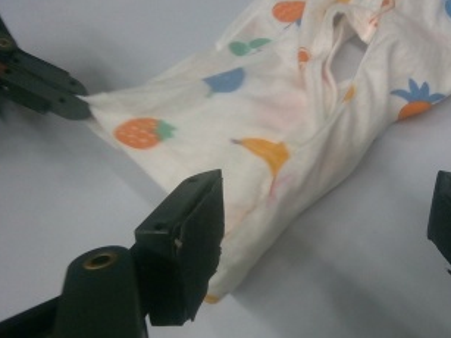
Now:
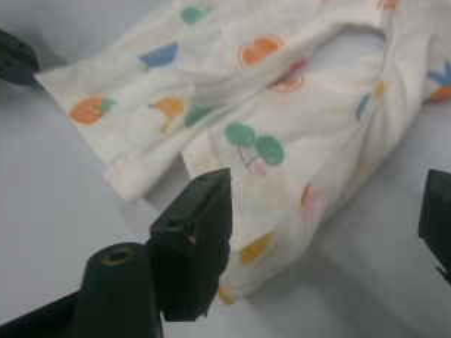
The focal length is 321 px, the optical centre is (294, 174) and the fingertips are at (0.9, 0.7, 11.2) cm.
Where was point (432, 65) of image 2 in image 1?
[397, 82]
